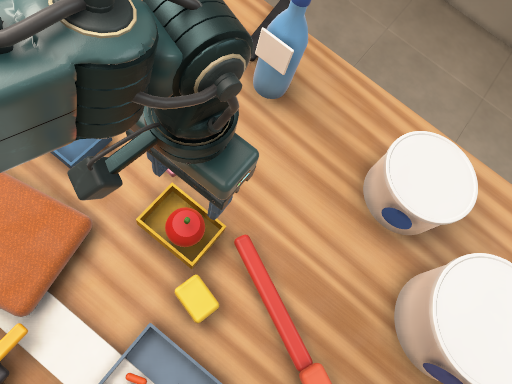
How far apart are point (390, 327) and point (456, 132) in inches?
54.65

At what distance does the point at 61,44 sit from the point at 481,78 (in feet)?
7.036

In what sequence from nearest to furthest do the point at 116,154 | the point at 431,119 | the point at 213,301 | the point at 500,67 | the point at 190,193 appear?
1. the point at 116,154
2. the point at 213,301
3. the point at 190,193
4. the point at 431,119
5. the point at 500,67

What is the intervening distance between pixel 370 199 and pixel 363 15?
1518 millimetres

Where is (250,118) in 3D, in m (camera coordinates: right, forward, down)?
(-0.010, 0.729, -0.134)

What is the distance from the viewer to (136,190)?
643mm

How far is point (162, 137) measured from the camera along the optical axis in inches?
11.06

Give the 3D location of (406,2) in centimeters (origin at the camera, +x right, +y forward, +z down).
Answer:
(74.8, 199.5, -94.2)

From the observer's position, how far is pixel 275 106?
74.9 centimetres

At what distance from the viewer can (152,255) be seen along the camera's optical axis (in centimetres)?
61.2

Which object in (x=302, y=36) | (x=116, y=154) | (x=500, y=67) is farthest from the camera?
(x=500, y=67)

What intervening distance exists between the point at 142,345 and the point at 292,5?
528 mm

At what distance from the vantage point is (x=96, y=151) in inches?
25.43

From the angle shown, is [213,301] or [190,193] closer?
[213,301]

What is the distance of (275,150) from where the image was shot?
0.716 metres

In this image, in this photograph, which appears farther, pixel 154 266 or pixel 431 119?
pixel 431 119

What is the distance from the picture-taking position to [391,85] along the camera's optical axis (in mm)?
1788

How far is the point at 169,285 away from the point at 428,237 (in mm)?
453

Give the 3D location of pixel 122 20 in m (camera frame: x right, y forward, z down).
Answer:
(-0.057, 0.171, -0.073)

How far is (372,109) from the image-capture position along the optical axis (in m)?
0.788

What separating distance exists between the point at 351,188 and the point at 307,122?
148 millimetres

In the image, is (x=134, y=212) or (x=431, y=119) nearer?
(x=134, y=212)

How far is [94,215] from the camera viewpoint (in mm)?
617
